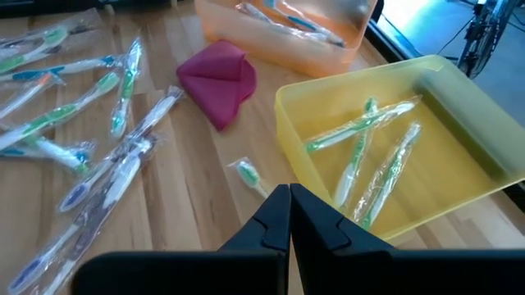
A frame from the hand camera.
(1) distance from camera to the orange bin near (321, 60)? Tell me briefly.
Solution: 14.9 in.
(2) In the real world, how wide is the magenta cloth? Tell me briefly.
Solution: Looks like 3.7 in.
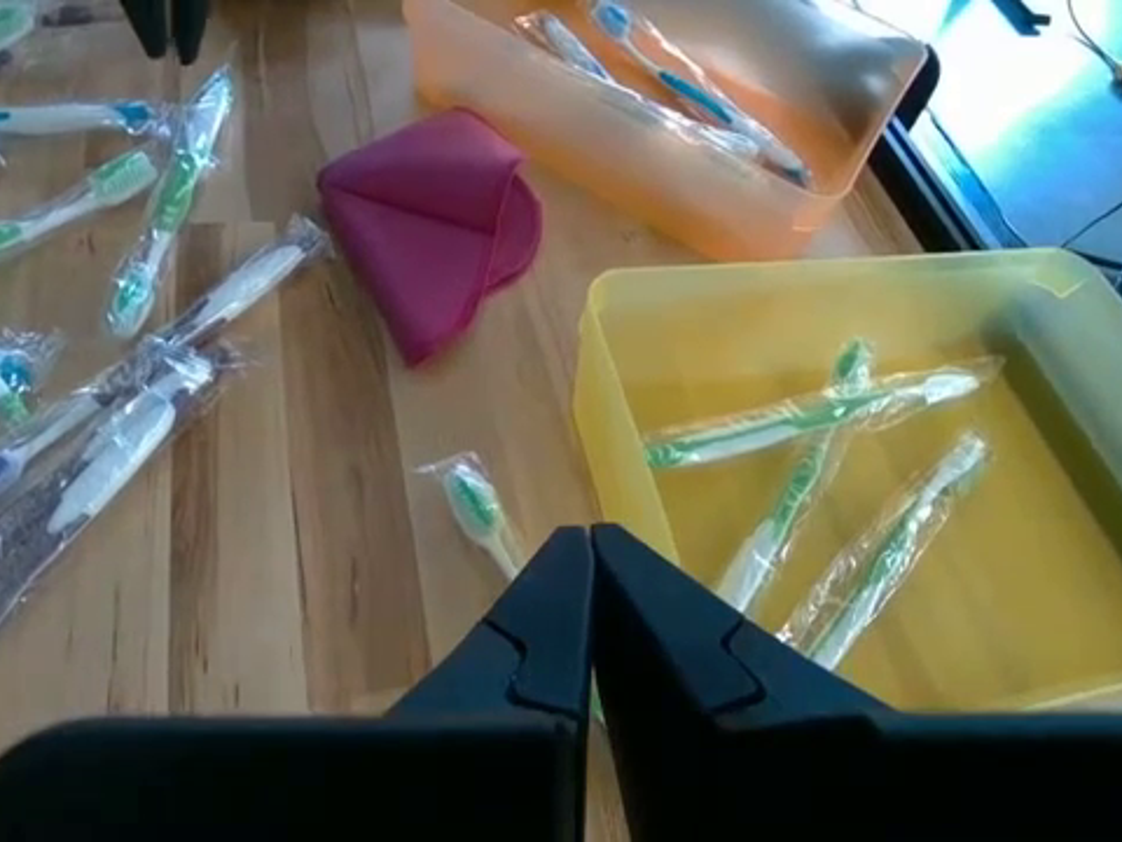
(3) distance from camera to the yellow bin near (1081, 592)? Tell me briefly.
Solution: 12.9 in.
